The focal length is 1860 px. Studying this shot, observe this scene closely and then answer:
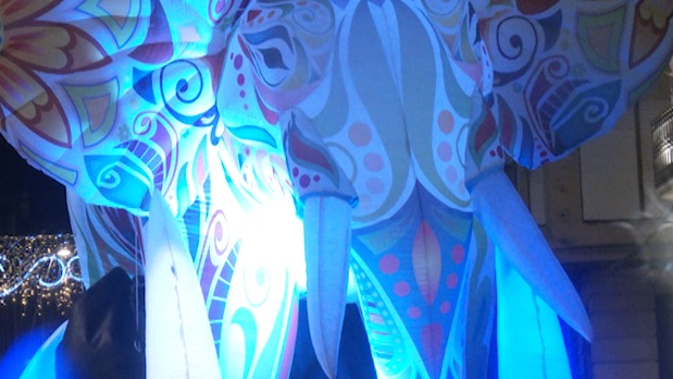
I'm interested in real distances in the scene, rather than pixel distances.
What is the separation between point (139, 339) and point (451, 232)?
303 centimetres

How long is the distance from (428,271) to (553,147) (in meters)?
1.54

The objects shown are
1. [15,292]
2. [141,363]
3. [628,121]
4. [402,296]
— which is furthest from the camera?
[15,292]

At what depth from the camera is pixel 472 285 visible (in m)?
9.00

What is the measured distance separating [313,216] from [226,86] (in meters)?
1.13

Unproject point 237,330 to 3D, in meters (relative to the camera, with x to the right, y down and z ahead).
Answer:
(-0.50, 0.71, 9.40)

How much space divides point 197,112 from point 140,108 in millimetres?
329

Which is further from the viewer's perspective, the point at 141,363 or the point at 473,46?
the point at 141,363

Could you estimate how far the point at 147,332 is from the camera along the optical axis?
30.4ft

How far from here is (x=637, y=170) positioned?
30327mm

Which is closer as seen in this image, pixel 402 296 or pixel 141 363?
pixel 402 296

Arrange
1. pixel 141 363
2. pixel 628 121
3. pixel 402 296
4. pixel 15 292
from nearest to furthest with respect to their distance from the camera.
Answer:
pixel 402 296
pixel 141 363
pixel 628 121
pixel 15 292

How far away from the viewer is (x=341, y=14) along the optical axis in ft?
30.0

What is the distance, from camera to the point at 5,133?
10.2 m

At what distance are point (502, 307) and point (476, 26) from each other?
150 cm

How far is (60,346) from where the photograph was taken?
11.8 meters

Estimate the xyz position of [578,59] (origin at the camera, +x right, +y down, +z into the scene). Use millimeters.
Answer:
(1276, -683, 9982)

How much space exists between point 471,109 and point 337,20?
790 millimetres

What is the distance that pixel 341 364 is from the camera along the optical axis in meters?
11.2

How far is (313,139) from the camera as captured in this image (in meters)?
8.97

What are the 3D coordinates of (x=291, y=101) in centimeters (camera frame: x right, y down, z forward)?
(-22, -43, 911)

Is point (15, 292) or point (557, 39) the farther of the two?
point (15, 292)

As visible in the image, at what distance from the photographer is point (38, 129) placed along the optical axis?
1009 cm
